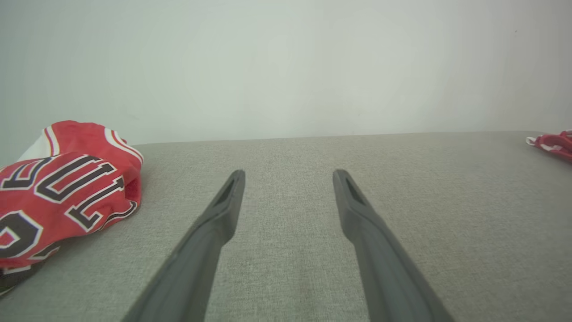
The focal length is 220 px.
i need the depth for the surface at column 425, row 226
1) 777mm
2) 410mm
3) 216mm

3)

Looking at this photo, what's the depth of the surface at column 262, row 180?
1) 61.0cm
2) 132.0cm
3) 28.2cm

3)

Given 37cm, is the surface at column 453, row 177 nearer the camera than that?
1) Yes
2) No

1)

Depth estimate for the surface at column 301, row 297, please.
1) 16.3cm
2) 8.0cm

1)

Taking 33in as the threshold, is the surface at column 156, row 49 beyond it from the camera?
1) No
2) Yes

1)

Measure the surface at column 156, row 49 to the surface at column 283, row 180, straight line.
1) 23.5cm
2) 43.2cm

2)

